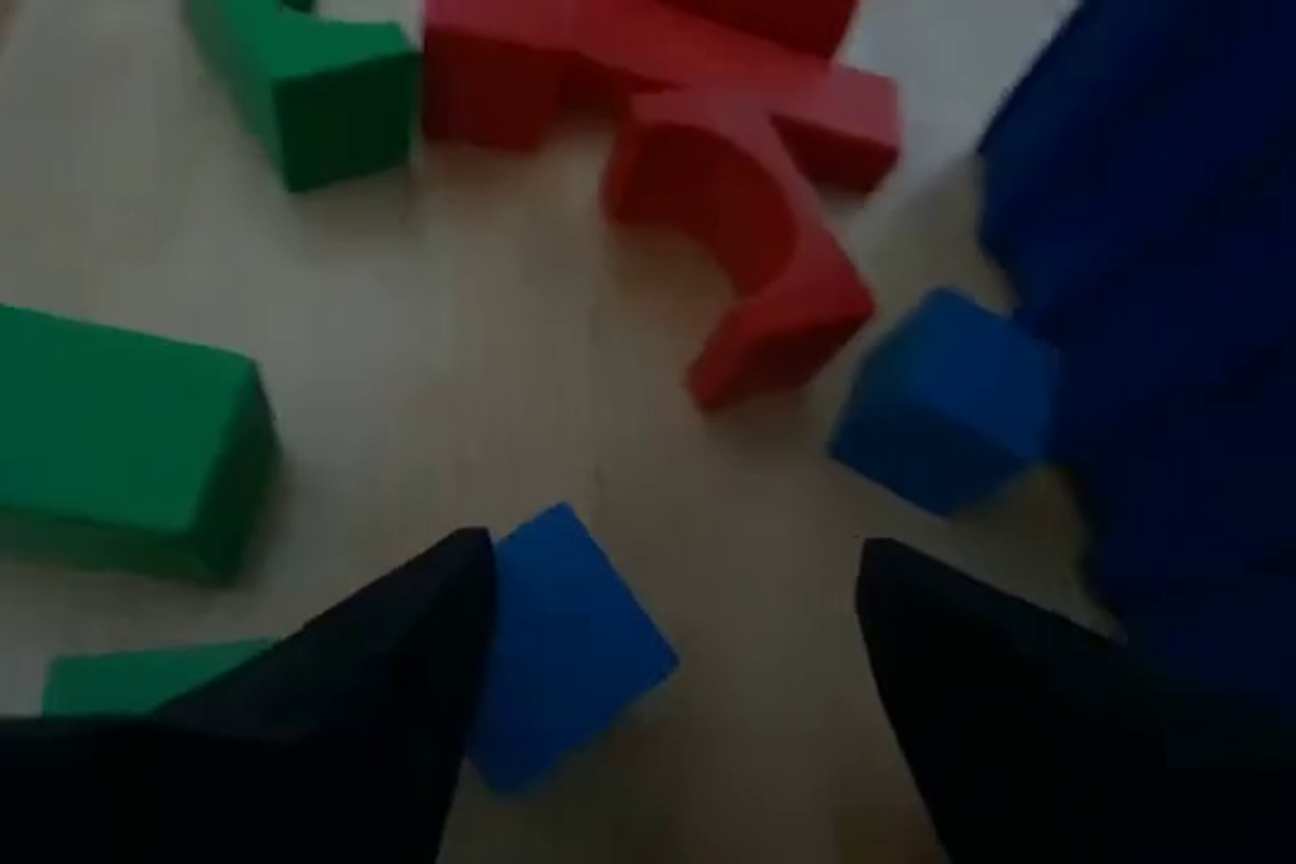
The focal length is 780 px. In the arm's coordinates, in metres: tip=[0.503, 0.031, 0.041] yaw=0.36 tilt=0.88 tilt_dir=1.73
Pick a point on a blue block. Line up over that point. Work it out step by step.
Blue block: at (570, 646)
Where the gripper would land: (603, 634)
Error right in the image: about -0.012 m
Error up in the image: about -0.010 m
Image right, in the arm's axes = (cos(yaw), sin(yaw)) = (cos(0.36), sin(0.36)) = (0.936, 0.352)
Image up, in the arm's axes = (-sin(yaw), cos(yaw)) = (-0.352, 0.936)
Move = error right * image right + error up * image up = -0.012 * (0.936, 0.352) + (-0.010) * (-0.352, 0.936) = (-0.008, -0.014) m
Goal = tip + move = (0.503, 0.031) + (-0.008, -0.014) = (0.495, 0.017) m
Distance to move = sqrt((-0.008)^2 + (-0.014)^2) = 0.016 m
Lined up before moving (within 0.02 m)? 0.016 < 0.02, so yes
